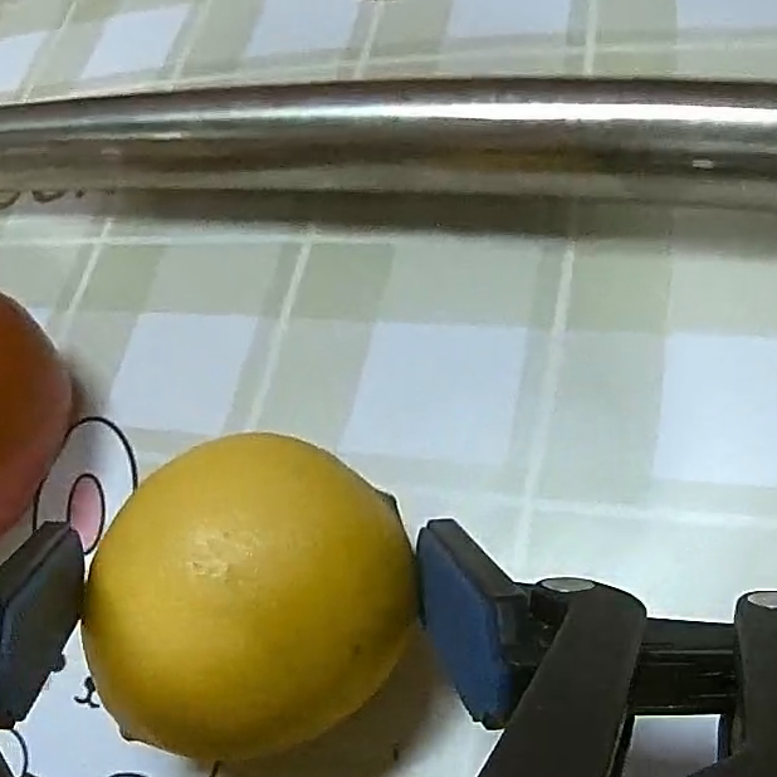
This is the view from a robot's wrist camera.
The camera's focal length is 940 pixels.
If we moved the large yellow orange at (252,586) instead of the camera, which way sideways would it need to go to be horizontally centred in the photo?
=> right
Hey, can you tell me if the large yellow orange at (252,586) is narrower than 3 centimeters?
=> no
